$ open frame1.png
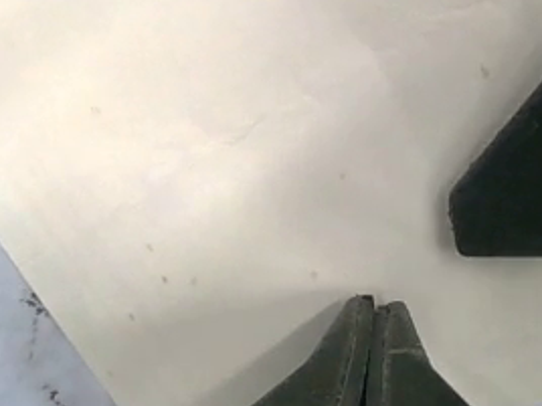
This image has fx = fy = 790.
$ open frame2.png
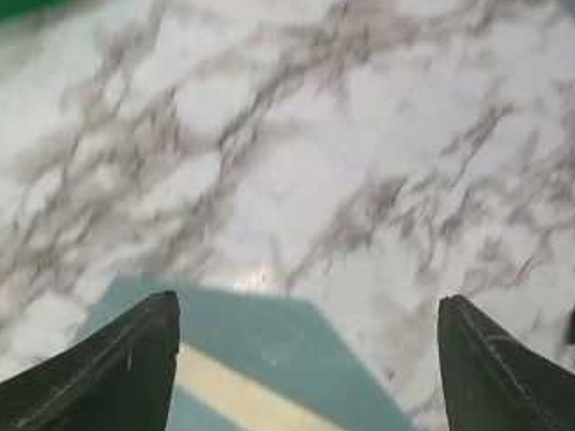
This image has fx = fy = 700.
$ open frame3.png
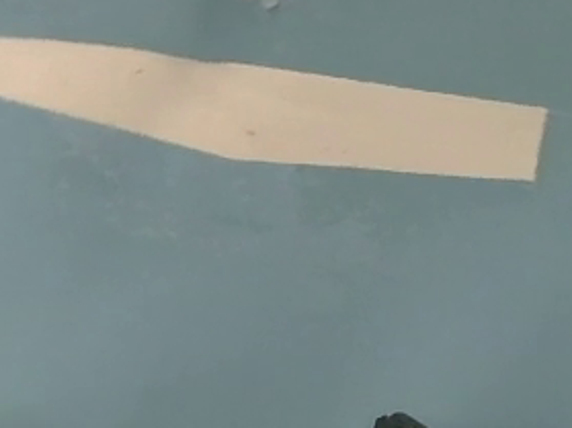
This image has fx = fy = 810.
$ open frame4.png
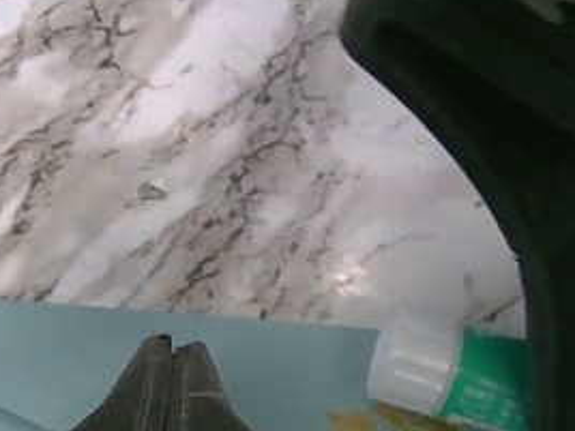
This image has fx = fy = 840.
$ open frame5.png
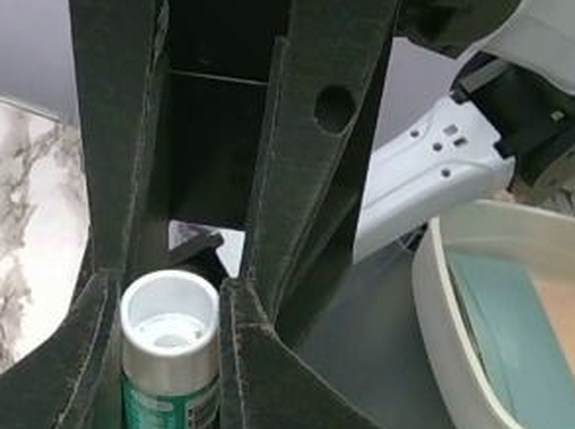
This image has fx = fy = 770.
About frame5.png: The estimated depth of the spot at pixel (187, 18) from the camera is 0.175 m.
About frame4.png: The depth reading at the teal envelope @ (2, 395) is 0.179 m.
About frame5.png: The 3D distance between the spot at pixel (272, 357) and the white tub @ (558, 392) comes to 0.723 m.
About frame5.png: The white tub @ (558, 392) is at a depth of 0.759 m.
